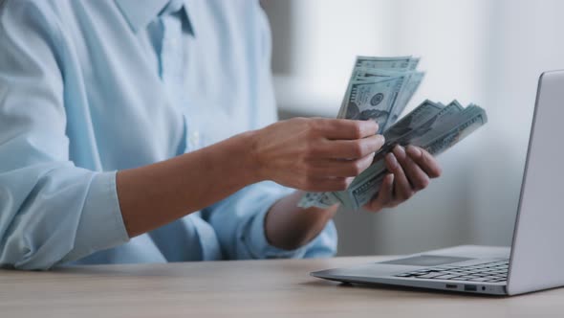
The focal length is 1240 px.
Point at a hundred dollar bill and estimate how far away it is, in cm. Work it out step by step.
Pixel: (425, 142)
Edge pixels: (341, 201), (483, 109)
Apparent span = sqrt((483 - 341)^2 + (201 - 109)^2) = 169 px
Physical span: about 16.3 cm
Distance from the camera = focal length * physical span / apparent span = 1240 * 16.3 / 169 = 119.6 cm
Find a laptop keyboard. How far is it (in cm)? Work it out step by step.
Pixel: (464, 272)
Edge pixels: (394, 275), (507, 271)
Apparent span = sqrt((507 - 394)^2 + (275 - 271)^2) = 113 px
Physical span: about 9.6 cm
Distance from the camera = focal length * physical span / apparent span = 1240 * 9.6 / 113 = 105.3 cm
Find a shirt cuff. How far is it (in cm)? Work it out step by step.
Pixel: (99, 218)
Edge pixels: (89, 254), (112, 171)
Apparent span = sqrt((112 - 89)^2 + (254 - 171)^2) = 86 px
Physical span: about 7.9 cm
Distance from the camera = focal length * physical span / apparent span = 1240 * 7.9 / 86 = 113.9 cm
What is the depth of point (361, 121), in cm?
109.5
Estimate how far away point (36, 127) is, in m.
1.18
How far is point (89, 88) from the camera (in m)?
1.30
